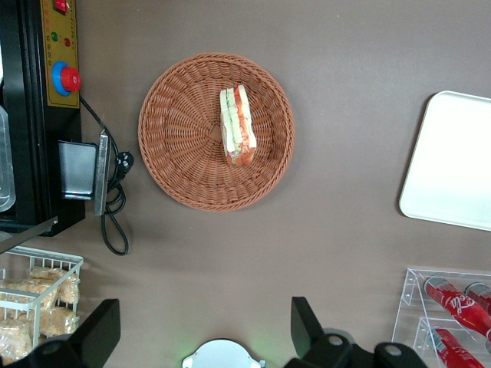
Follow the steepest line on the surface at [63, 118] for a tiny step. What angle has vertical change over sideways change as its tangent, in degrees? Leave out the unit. 89
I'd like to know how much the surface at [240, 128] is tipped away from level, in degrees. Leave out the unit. 29
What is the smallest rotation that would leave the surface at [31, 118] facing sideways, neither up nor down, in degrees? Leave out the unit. 35
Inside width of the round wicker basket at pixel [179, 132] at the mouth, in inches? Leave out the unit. 10.7
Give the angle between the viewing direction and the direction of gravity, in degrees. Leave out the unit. 11
